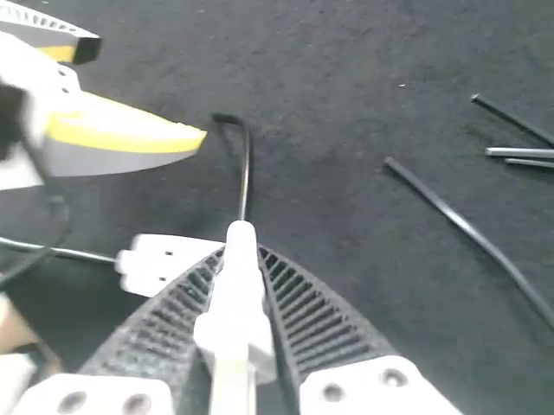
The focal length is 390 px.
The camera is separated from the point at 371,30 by 23.3 cm.
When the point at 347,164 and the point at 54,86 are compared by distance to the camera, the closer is the point at 54,86.
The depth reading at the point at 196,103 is 22.6 cm.
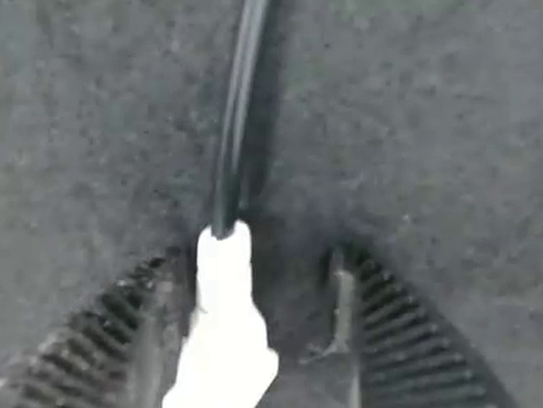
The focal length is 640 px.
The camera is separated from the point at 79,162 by 10.7 cm.
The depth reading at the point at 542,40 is 9.1 cm.
